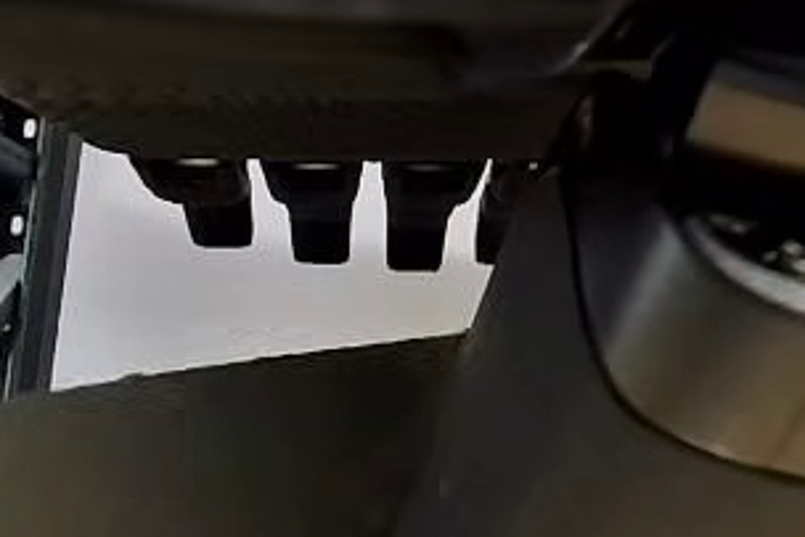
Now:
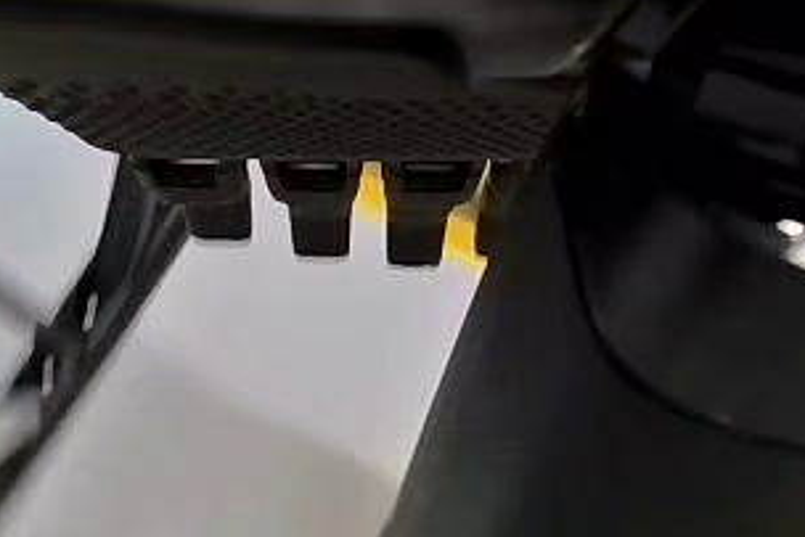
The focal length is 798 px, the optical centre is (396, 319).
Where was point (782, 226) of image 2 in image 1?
moved
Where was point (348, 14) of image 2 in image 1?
on the gripper
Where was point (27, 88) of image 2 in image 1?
on the gripper
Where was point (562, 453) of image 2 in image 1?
on the gripper
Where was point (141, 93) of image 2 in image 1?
on the gripper
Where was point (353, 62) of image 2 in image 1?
on the gripper
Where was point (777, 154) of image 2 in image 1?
on the gripper
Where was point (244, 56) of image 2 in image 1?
on the gripper
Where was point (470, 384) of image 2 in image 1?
on the gripper
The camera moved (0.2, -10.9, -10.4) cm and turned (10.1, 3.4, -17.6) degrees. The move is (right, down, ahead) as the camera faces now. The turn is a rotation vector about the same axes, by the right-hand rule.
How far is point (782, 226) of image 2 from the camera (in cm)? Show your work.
Match in image 1: it moved, so can't triangulate
Estimated depth: about 6.9 cm
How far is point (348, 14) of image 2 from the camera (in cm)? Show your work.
Match in image 1: it moves with the camera, so can't triangulate
Estimated depth: about 6.0 cm
